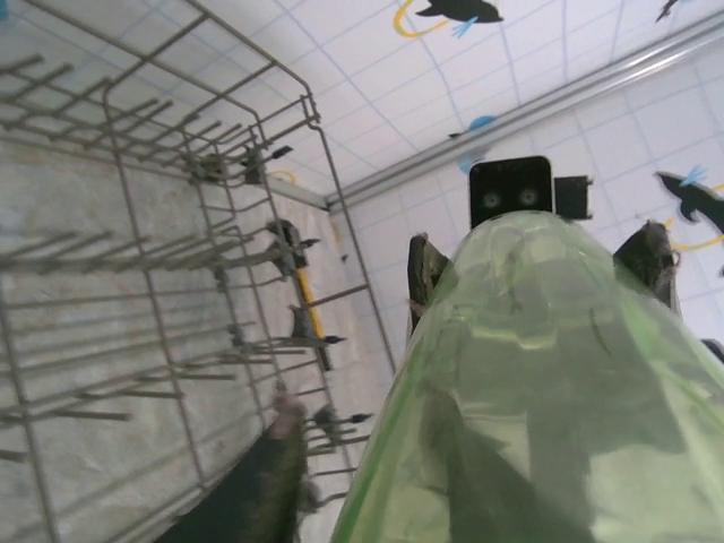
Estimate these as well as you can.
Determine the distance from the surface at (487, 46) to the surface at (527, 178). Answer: 40 cm
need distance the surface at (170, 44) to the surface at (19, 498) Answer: 37 cm
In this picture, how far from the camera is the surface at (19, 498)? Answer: 27 cm
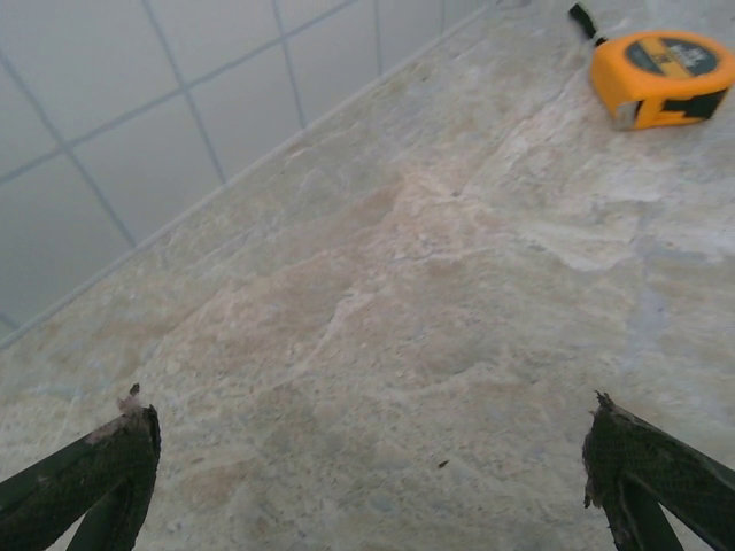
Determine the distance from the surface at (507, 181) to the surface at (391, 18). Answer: 20 cm
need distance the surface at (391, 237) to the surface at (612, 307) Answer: 9 cm
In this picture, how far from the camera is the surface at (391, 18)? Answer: 33 cm
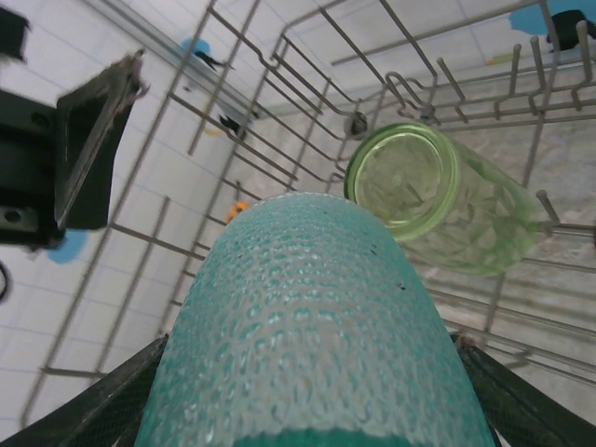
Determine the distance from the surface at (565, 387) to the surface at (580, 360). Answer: 2 cm
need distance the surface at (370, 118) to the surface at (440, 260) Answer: 31 cm
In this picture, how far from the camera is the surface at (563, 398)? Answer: 24 cm
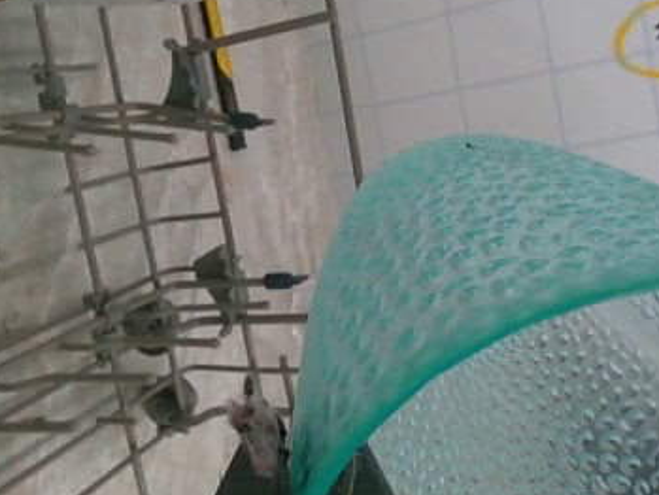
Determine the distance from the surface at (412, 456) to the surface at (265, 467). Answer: 6 cm
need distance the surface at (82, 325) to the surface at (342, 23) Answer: 47 cm
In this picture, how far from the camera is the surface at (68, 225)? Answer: 39 cm
